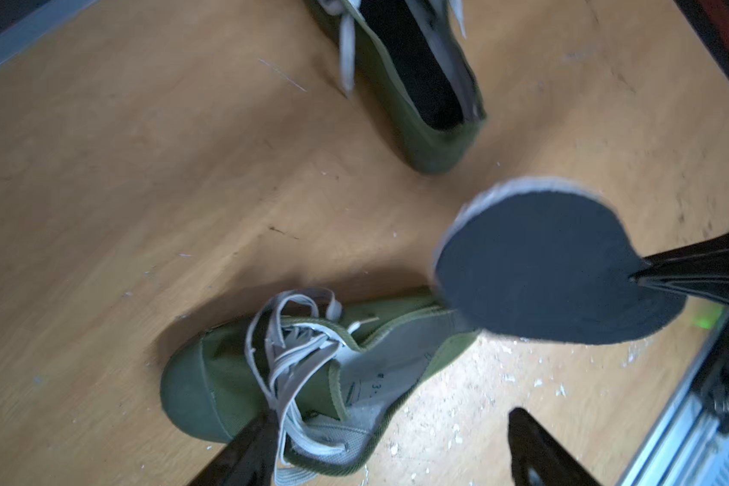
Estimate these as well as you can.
how far ahead of the gripper tips is the green shoe located at (337, 366) along its axis
Roughly is fine. Write numbers in words.
Answer:
three inches
Are the gripper and the green shoe located at (337, 366) aligned to within 1 inch?
Answer:
no
